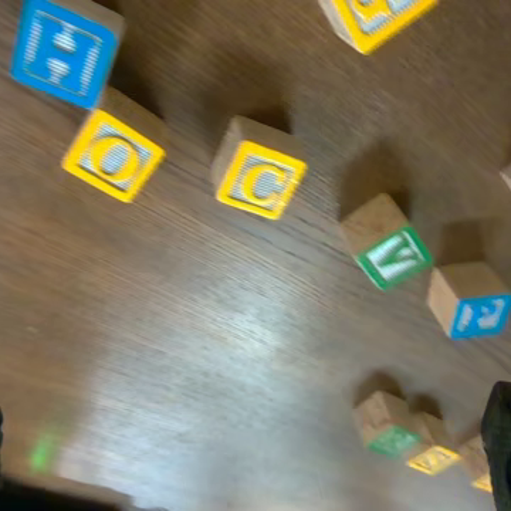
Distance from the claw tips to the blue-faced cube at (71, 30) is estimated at 136 mm.
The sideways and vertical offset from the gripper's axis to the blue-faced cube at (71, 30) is 53 mm to the left and 73 mm up.
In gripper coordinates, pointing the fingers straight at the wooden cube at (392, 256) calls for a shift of 80 mm to the right and 27 mm down.
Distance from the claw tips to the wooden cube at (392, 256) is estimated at 156 mm.
